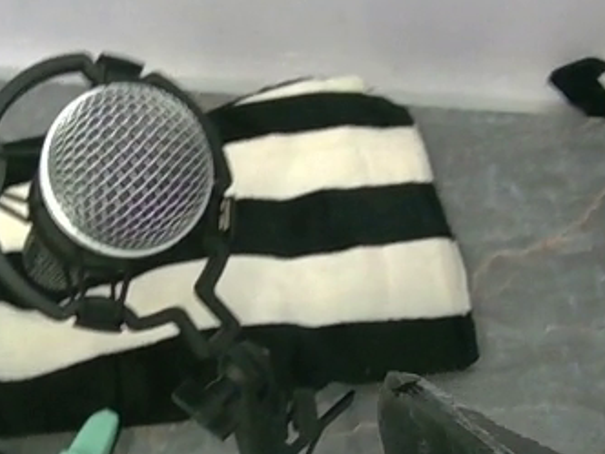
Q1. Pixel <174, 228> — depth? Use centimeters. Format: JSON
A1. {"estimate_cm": 23.1}

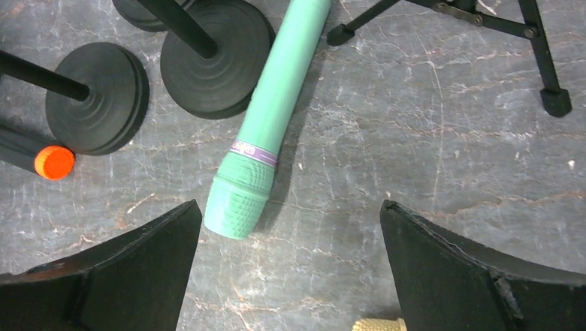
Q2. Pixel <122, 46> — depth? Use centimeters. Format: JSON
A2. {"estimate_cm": 32.7}

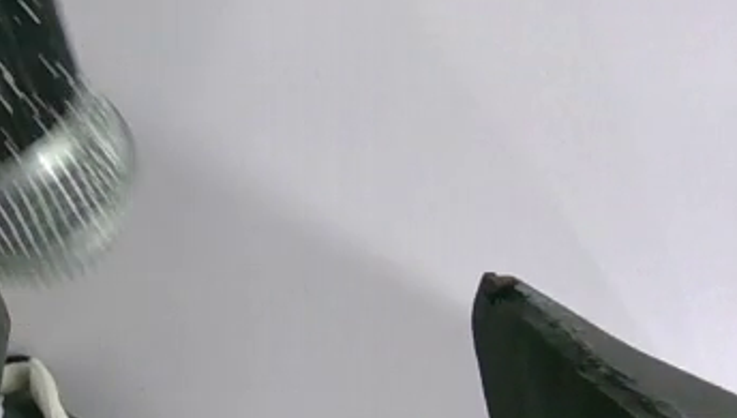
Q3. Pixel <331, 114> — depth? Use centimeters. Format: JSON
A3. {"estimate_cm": 72.8}

